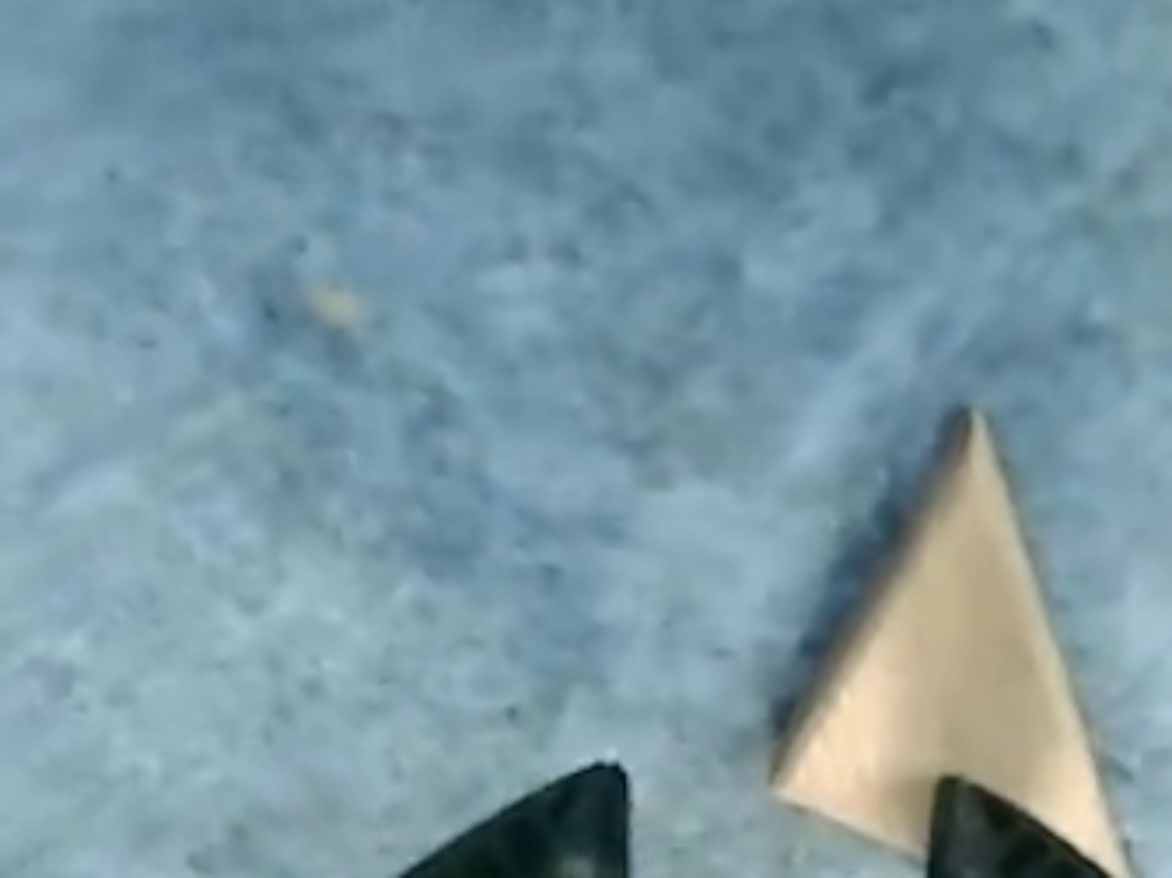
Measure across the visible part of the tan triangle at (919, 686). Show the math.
Physical size ≈ 2.3 cm
Edge pixels: (781, 731), (1057, 643)
Size in the image = √((1057 − 781)² + (731 − 643)²) = 290 px
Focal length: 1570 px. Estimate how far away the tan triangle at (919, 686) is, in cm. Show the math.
Distance from the camera = focal length × physical size ÷ size in the image = 1570 × 2.3 ÷ 290 = 12.5 cm
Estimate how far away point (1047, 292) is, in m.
0.106
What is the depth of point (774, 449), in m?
0.114
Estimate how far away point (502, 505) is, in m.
0.118
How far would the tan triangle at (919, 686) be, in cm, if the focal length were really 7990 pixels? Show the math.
Distance from the camera = focal length × physical size ÷ size in the image = 7990 × 2.3 ÷ 290 = 63.4 cm
